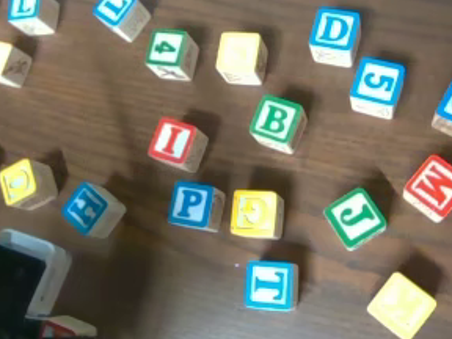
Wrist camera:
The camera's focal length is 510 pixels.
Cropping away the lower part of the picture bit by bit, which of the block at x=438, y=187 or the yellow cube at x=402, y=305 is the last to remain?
the block
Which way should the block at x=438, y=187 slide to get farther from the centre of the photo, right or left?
right
